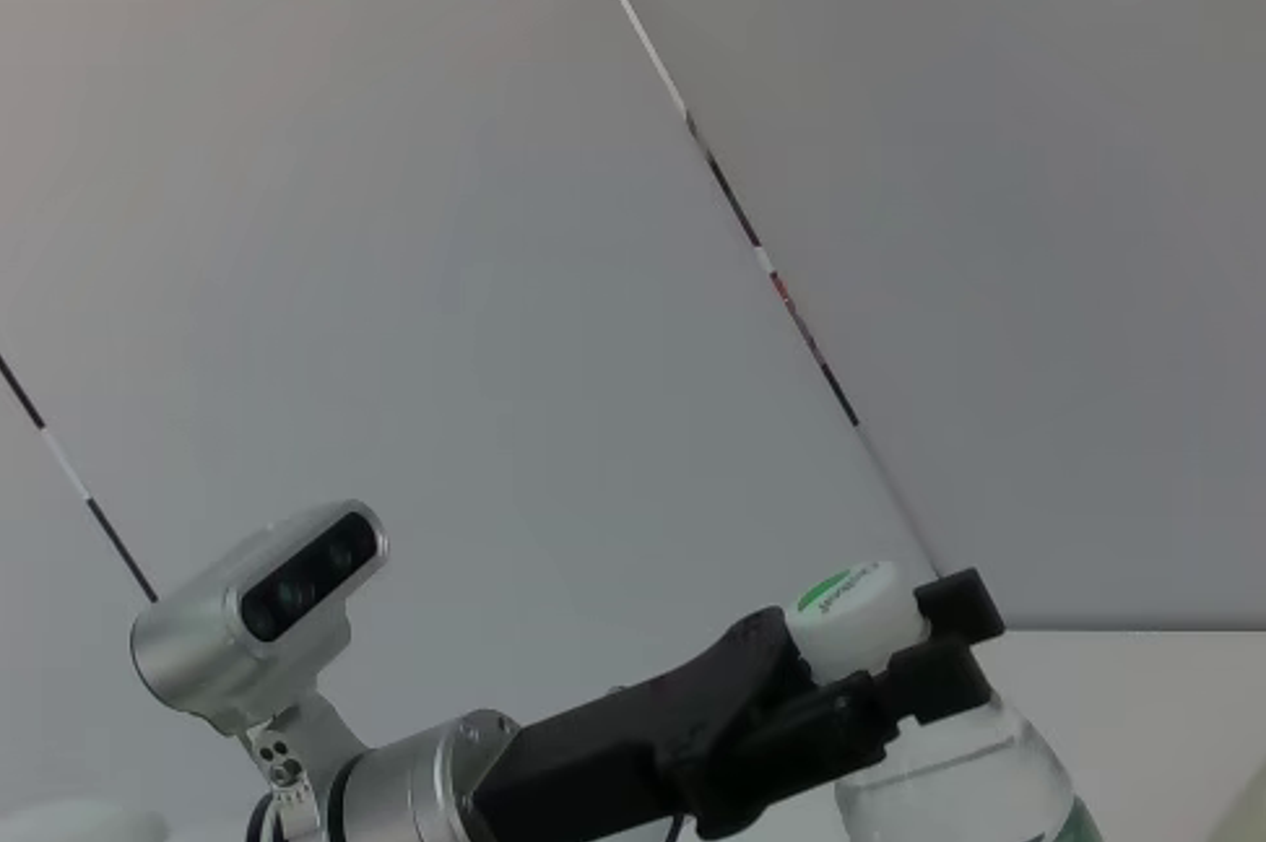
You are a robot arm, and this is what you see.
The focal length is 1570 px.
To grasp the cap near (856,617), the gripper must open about 32 mm.
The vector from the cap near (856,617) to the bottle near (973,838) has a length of 63 mm.
